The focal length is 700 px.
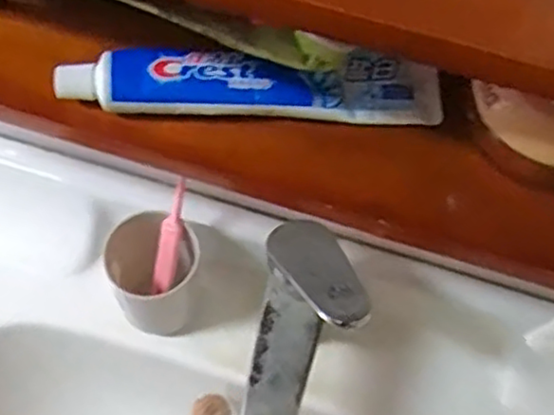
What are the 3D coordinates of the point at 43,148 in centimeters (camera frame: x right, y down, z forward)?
(-20.4, -5.2, 60.2)

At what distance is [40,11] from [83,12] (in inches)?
0.91

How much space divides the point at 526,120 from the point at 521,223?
5.1 cm

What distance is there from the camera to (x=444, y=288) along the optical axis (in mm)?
578

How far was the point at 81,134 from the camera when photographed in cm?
33.3

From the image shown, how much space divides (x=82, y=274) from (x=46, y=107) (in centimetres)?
31.5

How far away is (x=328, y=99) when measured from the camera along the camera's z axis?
0.330 metres

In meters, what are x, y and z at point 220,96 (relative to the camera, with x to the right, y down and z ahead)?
(-0.026, -0.051, 0.320)

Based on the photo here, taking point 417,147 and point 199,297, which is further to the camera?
point 199,297

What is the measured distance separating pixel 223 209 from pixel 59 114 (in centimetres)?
26.7

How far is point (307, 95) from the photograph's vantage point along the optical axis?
32.5 centimetres

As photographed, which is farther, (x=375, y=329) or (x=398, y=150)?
(x=375, y=329)

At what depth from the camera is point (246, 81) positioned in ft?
1.051

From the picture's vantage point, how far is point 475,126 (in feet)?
1.077

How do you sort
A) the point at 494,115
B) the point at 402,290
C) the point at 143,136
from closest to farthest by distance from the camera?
the point at 494,115 → the point at 143,136 → the point at 402,290

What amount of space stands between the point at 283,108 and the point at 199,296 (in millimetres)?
314

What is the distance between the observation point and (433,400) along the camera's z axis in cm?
60.4

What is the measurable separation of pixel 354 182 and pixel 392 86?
5.2 centimetres

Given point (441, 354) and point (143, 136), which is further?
point (441, 354)

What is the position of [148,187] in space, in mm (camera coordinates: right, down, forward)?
(-110, -17, 593)

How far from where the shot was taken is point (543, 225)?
31.9 centimetres

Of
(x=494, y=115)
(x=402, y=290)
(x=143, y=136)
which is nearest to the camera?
(x=494, y=115)

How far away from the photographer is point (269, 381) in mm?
463
